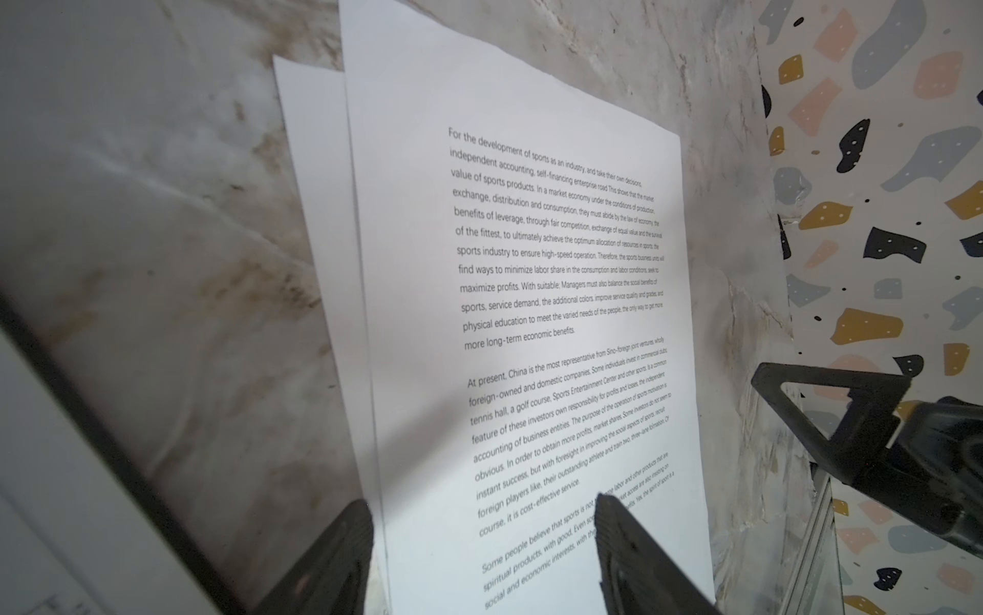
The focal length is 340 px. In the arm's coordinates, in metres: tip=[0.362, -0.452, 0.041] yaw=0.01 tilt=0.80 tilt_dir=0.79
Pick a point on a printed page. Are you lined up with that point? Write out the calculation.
Printed page: at (520, 186)
Spot straight below the gripper: (432, 489)
Gap right in the image ≈ 0.037 m
Gap up in the image ≈ 0.106 m
Image right, in the arm's axes = (cos(yaw), sin(yaw)) = (cos(0.01), sin(0.01)) = (1.000, 0.010)
Image up, in the arm's axes = (-sin(yaw), cos(yaw)) = (-0.010, 1.000)
Move = gap right × image right + gap up × image up = 0.037 × (1.000, 0.010) + 0.106 × (-0.010, 1.000) = (0.036, 0.106) m
Goal = tip + move = (0.362, -0.452) + (0.036, 0.106) = (0.398, -0.346) m
Distance to move = √(0.036² + 0.106²) = 0.112 m
Lined up (within 0.02 m)? 0.112 ≥ 0.02, so no
